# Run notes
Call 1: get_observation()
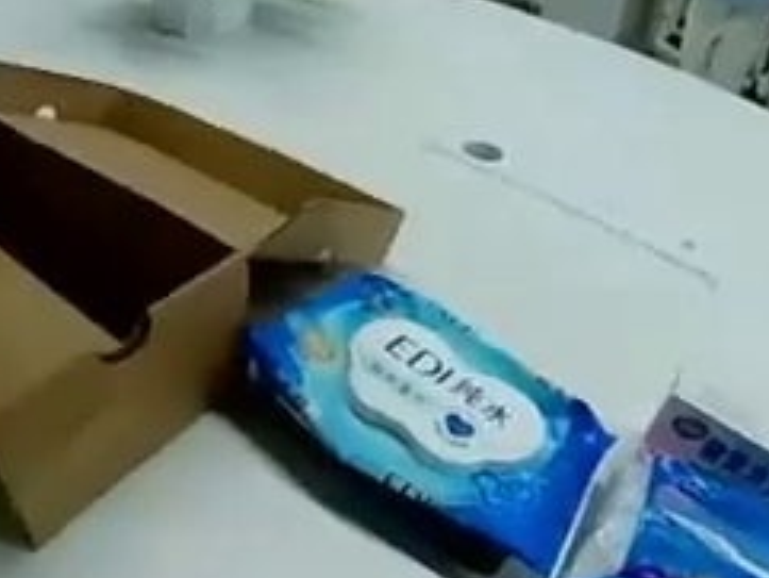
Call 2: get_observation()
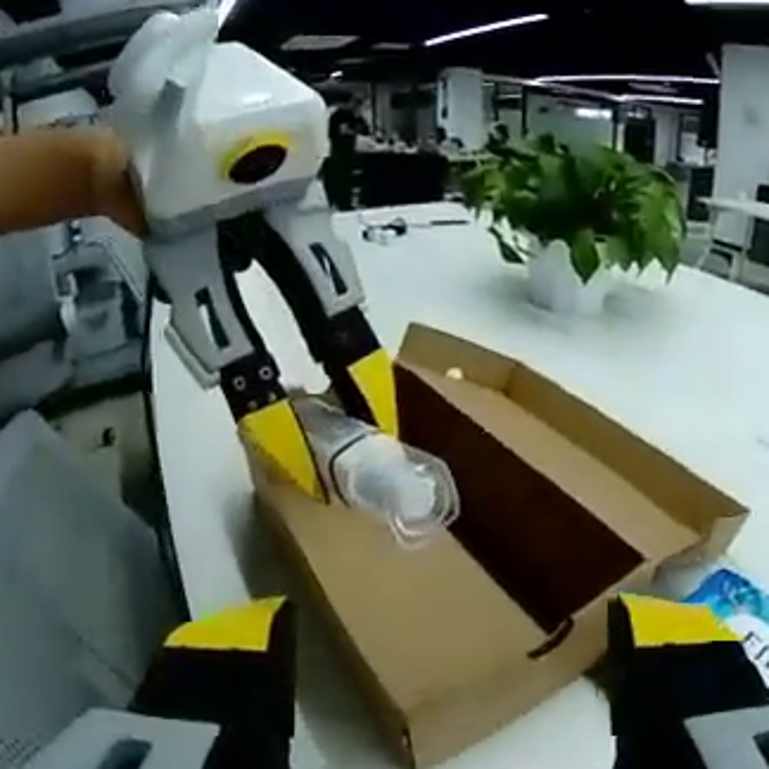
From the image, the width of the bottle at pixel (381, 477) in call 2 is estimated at 3 cm.
